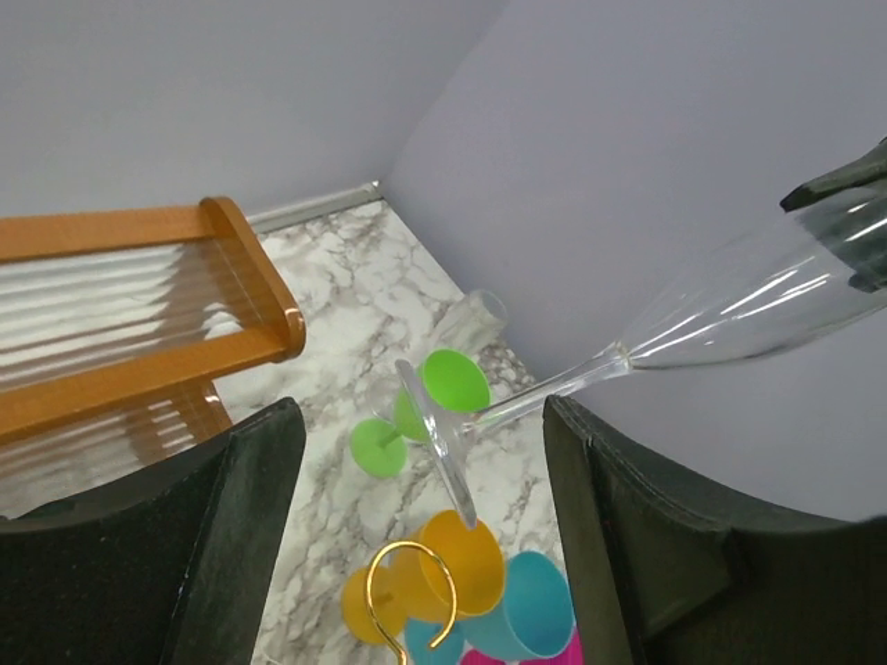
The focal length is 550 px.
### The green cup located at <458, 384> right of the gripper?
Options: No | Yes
Yes

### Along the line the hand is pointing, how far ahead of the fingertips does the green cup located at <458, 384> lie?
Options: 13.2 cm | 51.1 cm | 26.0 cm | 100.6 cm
26.0 cm

